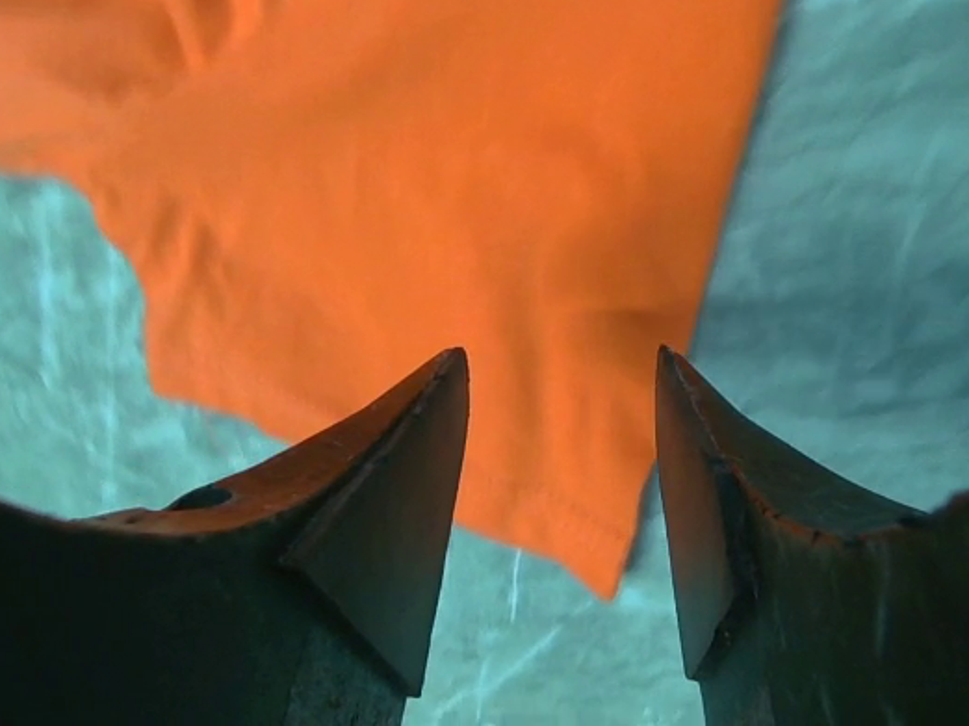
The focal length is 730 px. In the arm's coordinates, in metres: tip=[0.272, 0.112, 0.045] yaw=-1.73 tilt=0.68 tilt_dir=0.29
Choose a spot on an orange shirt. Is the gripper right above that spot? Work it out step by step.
Orange shirt: at (440, 77)
Spot straight below the gripper: (609, 316)
Offset right in the image ≈ -0.041 m
Offset up in the image ≈ 0.056 m
Image right, in the arm's axes = (cos(yaw), sin(yaw)) = (cos(-1.73), sin(-1.73)) = (-0.159, -0.987)
Image up, in the arm's axes = (-sin(yaw), cos(yaw)) = (0.987, -0.159)
Move = offset right × image right + offset up × image up = -0.041 × (-0.159, -0.987) + 0.056 × (0.987, -0.159) = (0.062, 0.032) m
New position = tip + move = (0.272, 0.112) + (0.062, 0.032) = (0.334, 0.144) m
Length of the move = √(0.062² + 0.032²) = 0.070 m
Lined up (within 0.02 m)? 0.070 ≥ 0.02, so no
